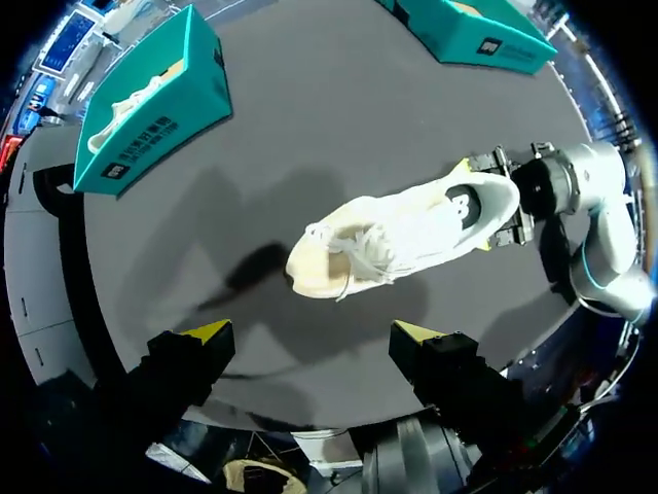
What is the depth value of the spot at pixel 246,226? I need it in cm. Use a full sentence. Looking through the camera, the spot at pixel 246,226 is about 30.8 cm away.
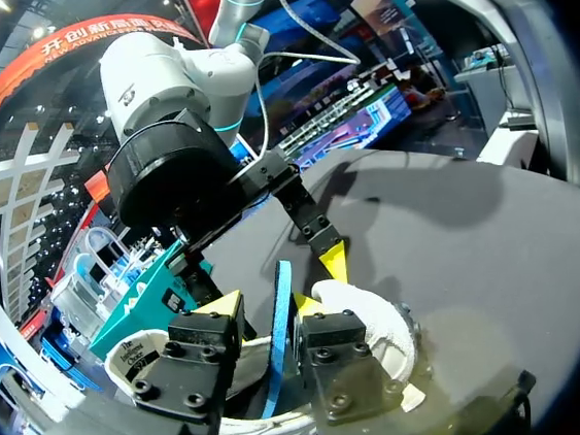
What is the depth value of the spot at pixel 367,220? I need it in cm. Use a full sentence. Looking through the camera, the spot at pixel 367,220 is about 34.8 cm away.
